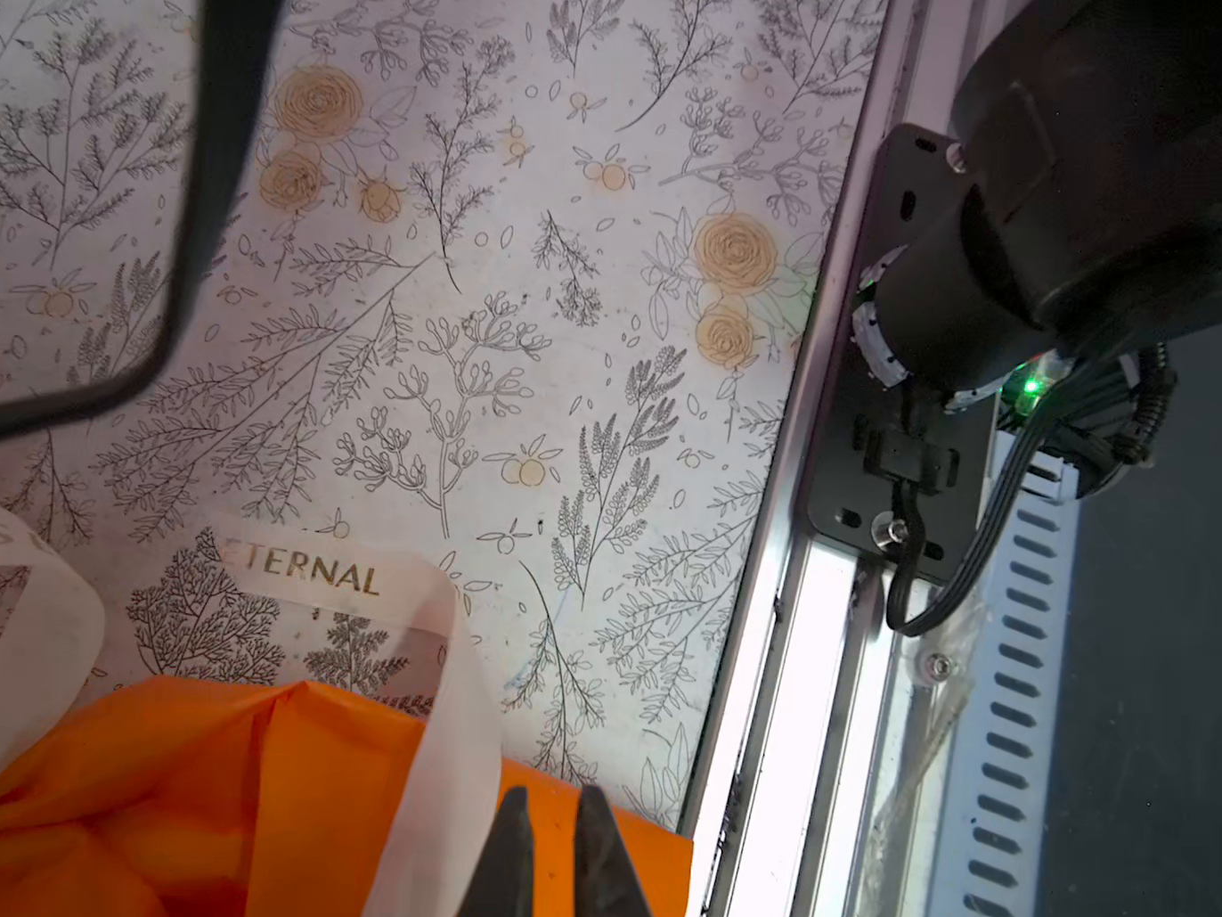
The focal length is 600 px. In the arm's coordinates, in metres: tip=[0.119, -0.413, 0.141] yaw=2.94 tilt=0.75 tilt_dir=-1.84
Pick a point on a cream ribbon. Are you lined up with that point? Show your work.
Cream ribbon: pixel (300, 568)
Where the gripper would land if lowered straight down: (529, 729)
Error right in the image: about -0.088 m
Error up in the image: about 0.056 m
Image right, in the arm's axes = (cos(yaw), sin(yaw)) = (cos(2.94), sin(2.94)) = (-0.980, 0.200)
Image up, in the arm's axes = (-sin(yaw), cos(yaw)) = (-0.200, -0.980)
Move = error right * image right + error up * image up = -0.088 * (-0.980, 0.200) + 0.056 * (-0.200, -0.980) = (0.075, -0.072) m
New position = tip + move = (0.119, -0.413) + (0.075, -0.072) = (0.194, -0.485) m
Length of the move = sqrt(0.075^2 + (-0.072)^2) = 0.104 m
Lined up (within 0.02 m)? 0.104 >= 0.02, so no
